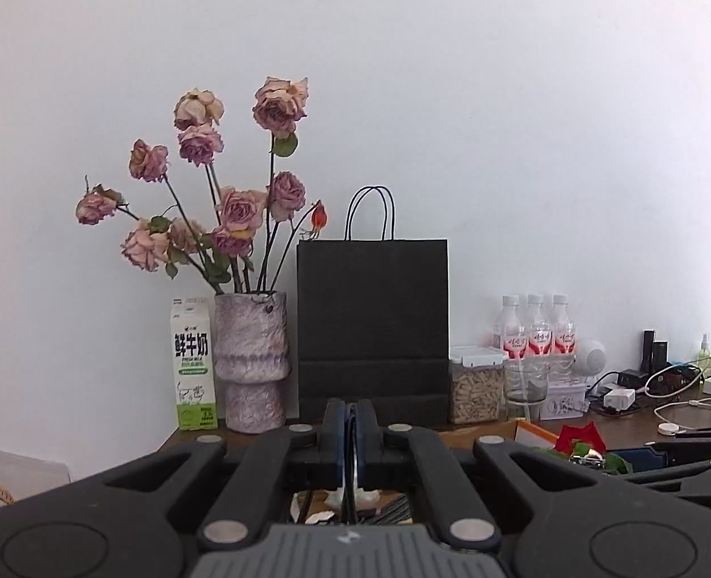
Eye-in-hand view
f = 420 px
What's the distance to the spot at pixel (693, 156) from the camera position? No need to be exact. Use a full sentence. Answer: The distance from the camera to the spot at pixel (693, 156) comes out to 874 mm.
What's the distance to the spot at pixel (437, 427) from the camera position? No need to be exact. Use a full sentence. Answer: The distance from the camera to the spot at pixel (437, 427) comes out to 692 mm.
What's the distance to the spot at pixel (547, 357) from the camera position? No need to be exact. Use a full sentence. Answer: The distance from the camera to the spot at pixel (547, 357) comes out to 777 mm.
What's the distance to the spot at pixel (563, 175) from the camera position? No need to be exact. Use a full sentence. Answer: The distance from the camera to the spot at pixel (563, 175) comes out to 837 mm.
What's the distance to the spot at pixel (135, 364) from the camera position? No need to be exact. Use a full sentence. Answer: The distance from the camera to the spot at pixel (135, 364) comes out to 768 mm.
